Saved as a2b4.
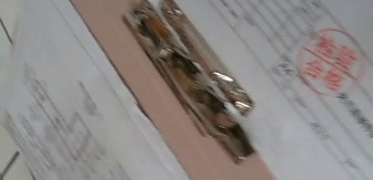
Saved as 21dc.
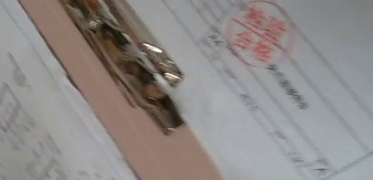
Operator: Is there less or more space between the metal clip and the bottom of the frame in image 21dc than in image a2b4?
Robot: More.
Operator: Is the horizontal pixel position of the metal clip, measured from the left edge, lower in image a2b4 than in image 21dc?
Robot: No.
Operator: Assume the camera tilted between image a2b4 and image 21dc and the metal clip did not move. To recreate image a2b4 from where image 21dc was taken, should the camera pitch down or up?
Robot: Up.
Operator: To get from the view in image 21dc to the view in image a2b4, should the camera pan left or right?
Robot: Left.
